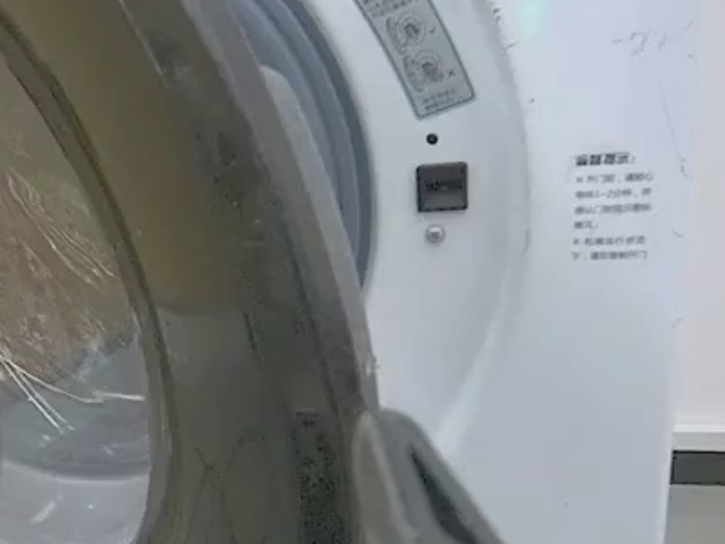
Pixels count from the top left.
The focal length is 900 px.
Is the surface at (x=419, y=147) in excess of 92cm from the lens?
No.
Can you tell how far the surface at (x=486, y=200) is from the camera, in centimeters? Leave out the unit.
42.2
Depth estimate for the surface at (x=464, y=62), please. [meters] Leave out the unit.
0.404
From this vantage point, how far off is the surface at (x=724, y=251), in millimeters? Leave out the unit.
917
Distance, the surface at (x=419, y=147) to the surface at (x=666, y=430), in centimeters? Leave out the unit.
16.9
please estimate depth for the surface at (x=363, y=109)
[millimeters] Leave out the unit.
417
